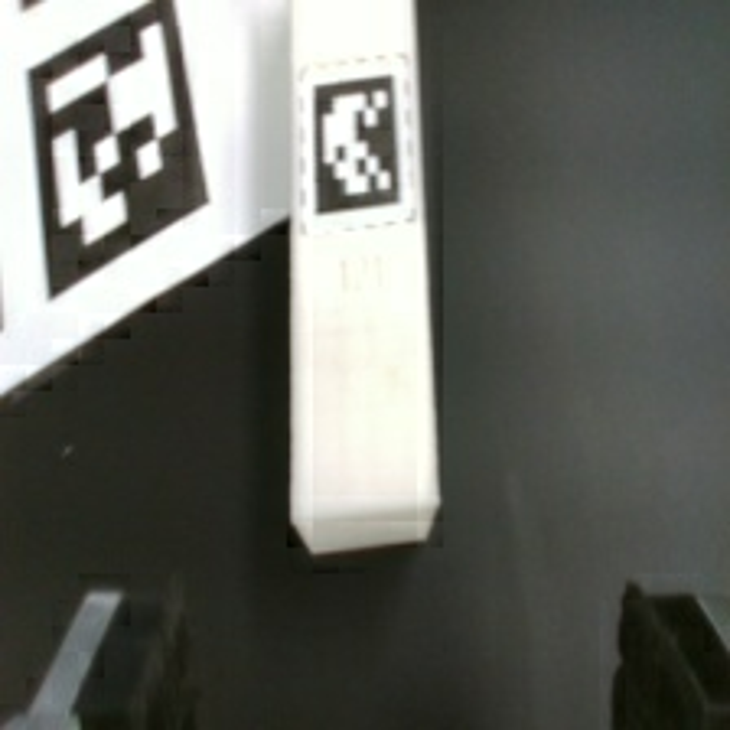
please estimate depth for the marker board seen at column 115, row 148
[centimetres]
Looks like 15.9 centimetres.
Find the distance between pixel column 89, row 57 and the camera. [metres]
Pixel column 89, row 57 sits about 0.166 metres away.
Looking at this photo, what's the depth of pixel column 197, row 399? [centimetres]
I'd say 14.3 centimetres.
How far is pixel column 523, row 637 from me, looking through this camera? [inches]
Roughly 5.0 inches.
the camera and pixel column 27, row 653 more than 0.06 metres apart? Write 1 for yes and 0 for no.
1
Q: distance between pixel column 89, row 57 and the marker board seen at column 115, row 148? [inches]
Just about 0.9 inches.
